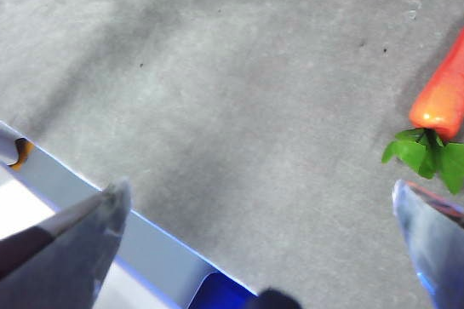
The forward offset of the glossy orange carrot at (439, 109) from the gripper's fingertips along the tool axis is 17 cm.
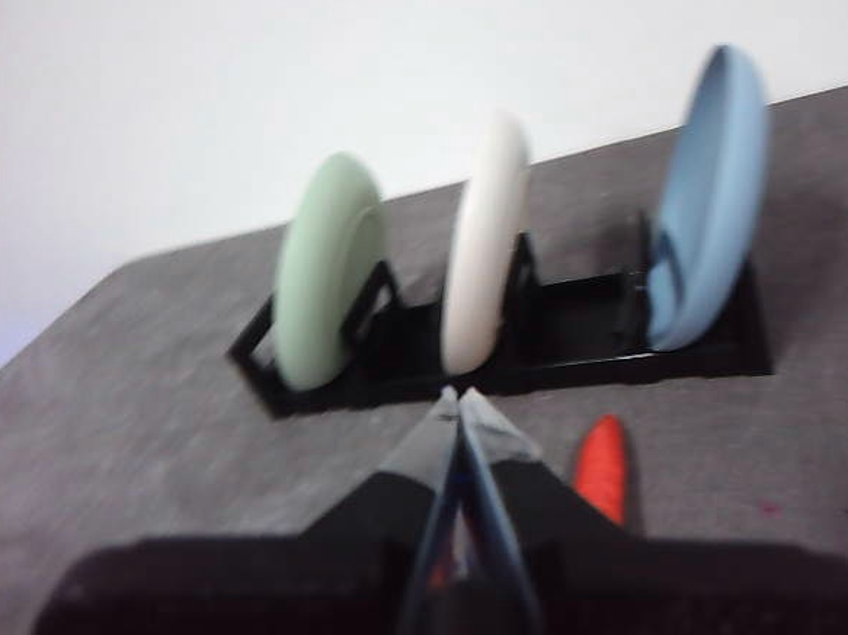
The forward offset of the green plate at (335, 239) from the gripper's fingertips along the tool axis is 32 cm.
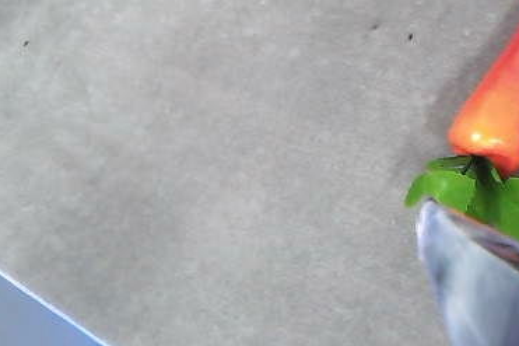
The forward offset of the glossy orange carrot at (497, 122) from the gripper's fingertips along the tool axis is 18 cm.
